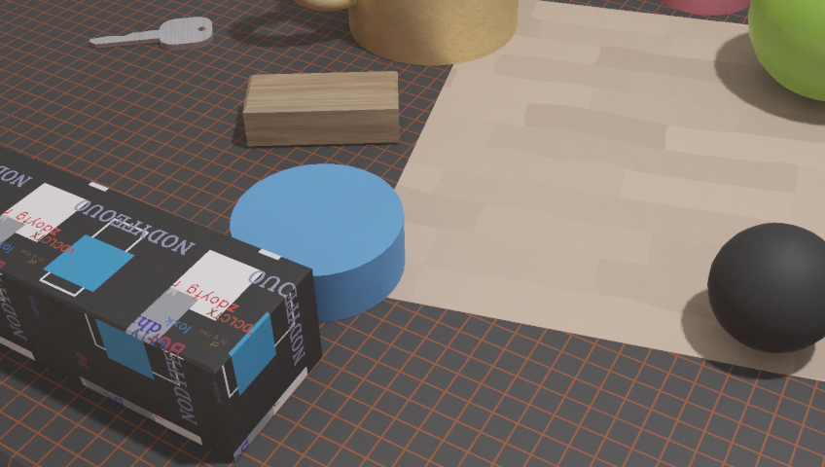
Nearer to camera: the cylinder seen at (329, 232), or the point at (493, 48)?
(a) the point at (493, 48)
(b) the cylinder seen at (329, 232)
b
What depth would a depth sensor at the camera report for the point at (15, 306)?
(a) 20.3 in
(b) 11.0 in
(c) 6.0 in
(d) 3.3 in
b
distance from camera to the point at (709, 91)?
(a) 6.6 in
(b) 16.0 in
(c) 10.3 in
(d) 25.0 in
b
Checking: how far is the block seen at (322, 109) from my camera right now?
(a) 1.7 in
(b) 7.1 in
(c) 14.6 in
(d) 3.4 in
c
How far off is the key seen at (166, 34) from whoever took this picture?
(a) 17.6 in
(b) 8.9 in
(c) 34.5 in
a
